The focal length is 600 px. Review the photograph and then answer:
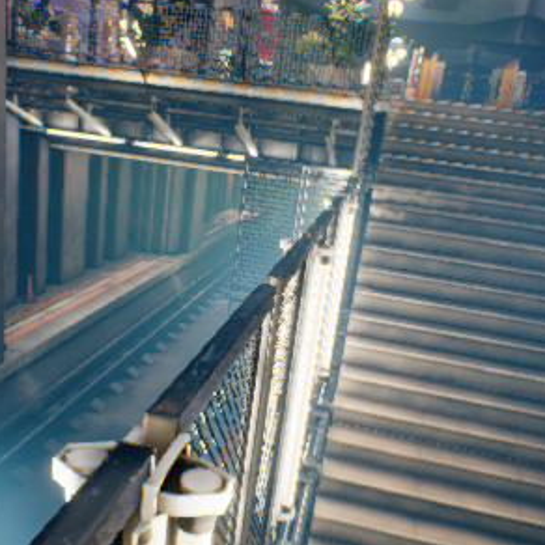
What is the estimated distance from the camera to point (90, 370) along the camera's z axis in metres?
15.7

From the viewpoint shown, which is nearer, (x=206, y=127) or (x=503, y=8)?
(x=206, y=127)

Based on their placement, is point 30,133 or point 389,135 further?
point 30,133

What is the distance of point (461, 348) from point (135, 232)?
65.4 ft

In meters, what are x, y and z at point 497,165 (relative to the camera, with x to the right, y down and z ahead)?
(3.67, -1.73, 9.97)

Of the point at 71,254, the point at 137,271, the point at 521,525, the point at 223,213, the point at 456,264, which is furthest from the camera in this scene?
the point at 223,213

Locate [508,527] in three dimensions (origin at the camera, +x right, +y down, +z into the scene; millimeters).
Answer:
(2384, 2599, 6033)

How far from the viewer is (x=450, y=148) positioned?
10023 mm

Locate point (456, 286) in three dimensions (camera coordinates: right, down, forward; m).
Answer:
(2.44, 0.21, 8.06)

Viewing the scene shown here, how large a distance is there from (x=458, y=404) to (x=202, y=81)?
8.22 m

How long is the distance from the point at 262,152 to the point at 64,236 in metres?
7.25

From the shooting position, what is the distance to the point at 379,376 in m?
7.15

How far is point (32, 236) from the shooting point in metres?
16.4

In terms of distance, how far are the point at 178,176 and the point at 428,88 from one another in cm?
1169

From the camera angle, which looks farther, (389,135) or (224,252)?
(224,252)

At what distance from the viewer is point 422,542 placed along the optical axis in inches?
230

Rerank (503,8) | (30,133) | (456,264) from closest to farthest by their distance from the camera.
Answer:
(456,264), (30,133), (503,8)

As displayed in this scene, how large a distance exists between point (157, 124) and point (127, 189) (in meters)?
9.54

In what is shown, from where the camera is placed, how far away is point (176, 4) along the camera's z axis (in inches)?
460

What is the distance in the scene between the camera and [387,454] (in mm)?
6490

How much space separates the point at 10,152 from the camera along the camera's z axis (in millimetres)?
14550

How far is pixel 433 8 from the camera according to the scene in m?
39.4

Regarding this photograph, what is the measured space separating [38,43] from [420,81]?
8457 millimetres
